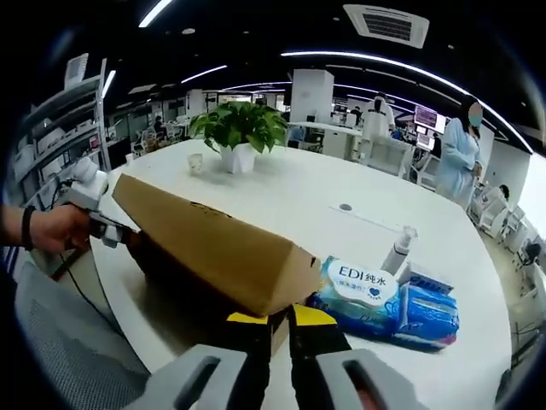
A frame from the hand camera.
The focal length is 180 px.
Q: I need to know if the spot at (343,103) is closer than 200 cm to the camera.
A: No
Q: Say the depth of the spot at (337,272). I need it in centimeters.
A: 24.3 cm
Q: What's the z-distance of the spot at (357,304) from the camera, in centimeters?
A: 20.2 cm
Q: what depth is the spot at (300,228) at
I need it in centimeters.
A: 43.1 cm
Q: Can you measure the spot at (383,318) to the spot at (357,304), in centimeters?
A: 4.6 cm
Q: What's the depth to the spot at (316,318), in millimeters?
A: 90 mm
